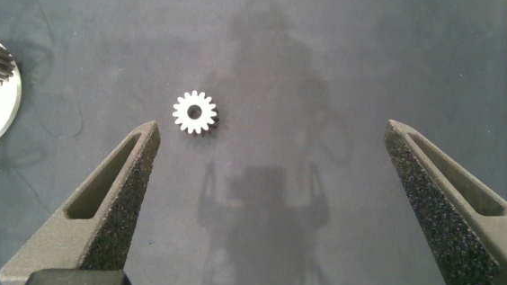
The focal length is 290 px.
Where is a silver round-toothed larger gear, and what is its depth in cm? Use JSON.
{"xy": [196, 108], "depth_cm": 29.0}
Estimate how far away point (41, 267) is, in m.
0.065
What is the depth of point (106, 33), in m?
0.314
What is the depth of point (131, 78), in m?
0.310
